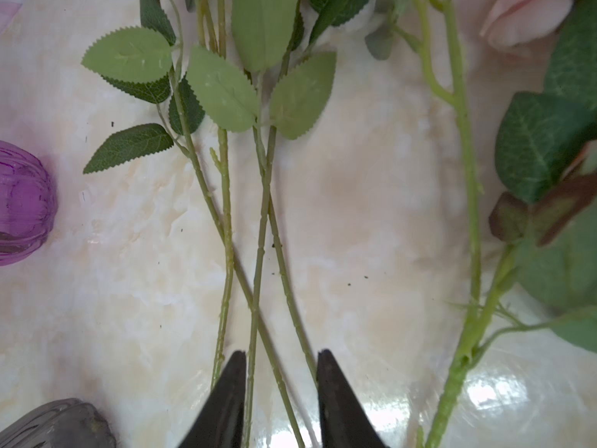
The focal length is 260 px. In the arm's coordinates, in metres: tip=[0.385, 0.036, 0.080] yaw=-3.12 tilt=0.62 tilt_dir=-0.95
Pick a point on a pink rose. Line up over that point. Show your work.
Pink rose: pixel (529, 10)
Spot straight below the gripper: (318, 310)
Error right in the picture ~ 0.090 m
Error up in the picture ~ 0.124 m
Picture right, in the arm's axes = (cos(yaw), sin(yaw)) = (cos(-3.12), sin(-3.12)) = (-1.000, -0.022)
Picture up, in the arm's axes = (-sin(yaw), cos(yaw)) = (0.022, -1.000)
Move = error right * picture right + error up * picture up = 0.090 * (-1.000, -0.022) + 0.124 * (0.022, -1.000) = (-0.087, -0.126) m
Goal = tip + move = (0.385, 0.036) + (-0.087, -0.126) = (0.298, -0.090) m
Distance to move = sqrt((-0.087)**2 + (-0.126)**2) = 0.153 m
Lined up before the move (within 0.02 m)? 0.153 >= 0.02, so no
